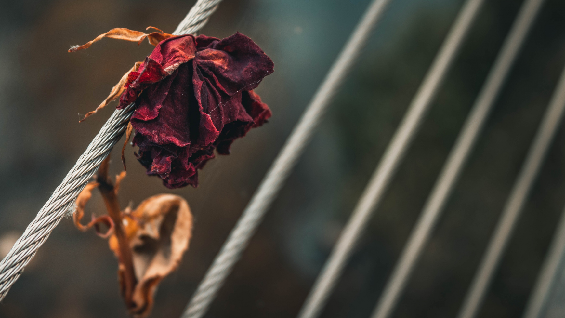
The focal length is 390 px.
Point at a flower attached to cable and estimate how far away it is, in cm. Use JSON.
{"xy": [189, 99], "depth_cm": 9.7}
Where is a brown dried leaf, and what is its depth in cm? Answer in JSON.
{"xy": [155, 244], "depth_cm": 14.5}
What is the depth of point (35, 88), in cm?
18.5
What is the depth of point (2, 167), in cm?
18.3
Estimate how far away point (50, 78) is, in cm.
18.6
